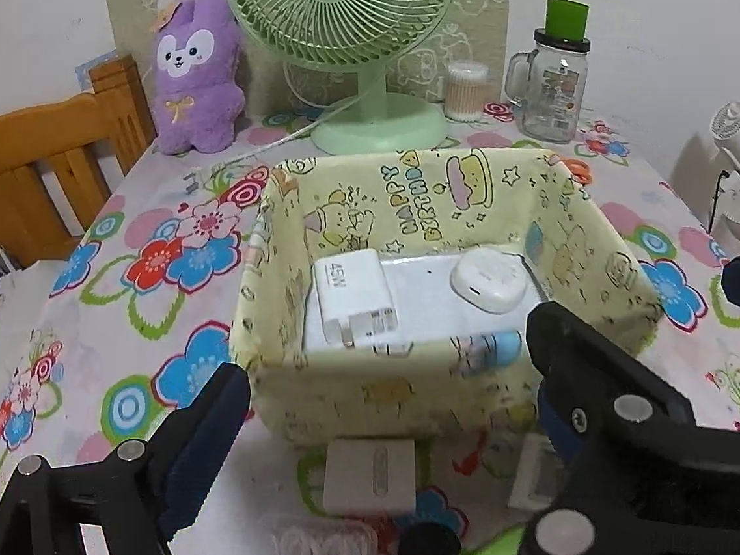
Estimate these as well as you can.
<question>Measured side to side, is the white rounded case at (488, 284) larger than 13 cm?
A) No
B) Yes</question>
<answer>A) No</answer>
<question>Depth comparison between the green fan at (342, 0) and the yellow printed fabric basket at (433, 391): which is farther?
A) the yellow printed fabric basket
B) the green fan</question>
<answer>B) the green fan</answer>
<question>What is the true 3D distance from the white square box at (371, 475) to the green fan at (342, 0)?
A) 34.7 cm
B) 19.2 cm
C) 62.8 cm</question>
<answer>A) 34.7 cm</answer>
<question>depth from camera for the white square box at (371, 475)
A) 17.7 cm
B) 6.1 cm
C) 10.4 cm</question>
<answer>A) 17.7 cm</answer>
